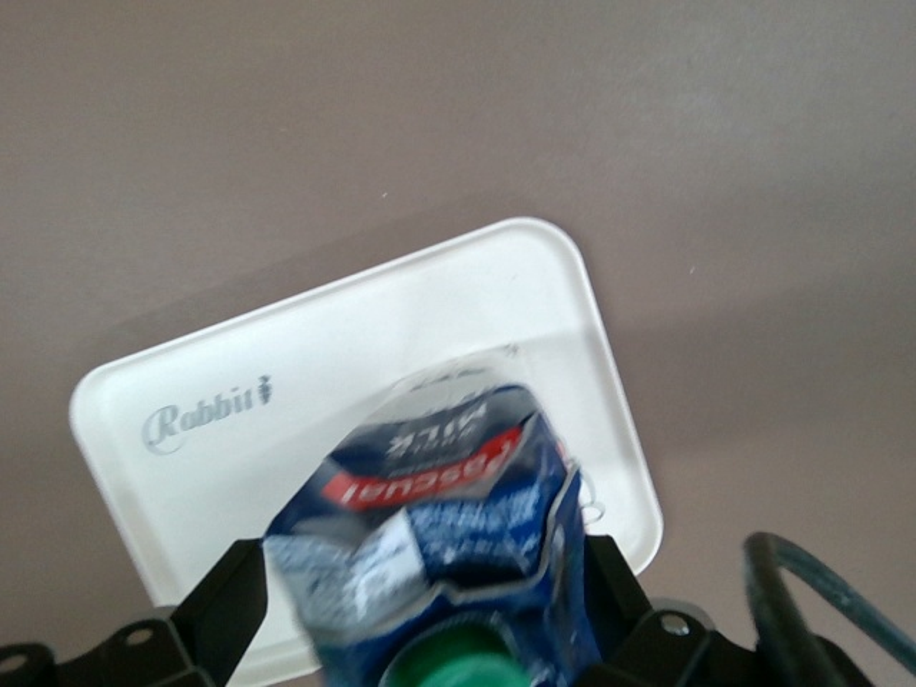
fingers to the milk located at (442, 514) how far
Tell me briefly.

The distance from the fingertips to the milk located at (442, 514) is 2.1 inches.

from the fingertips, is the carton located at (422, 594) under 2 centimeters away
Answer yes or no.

No

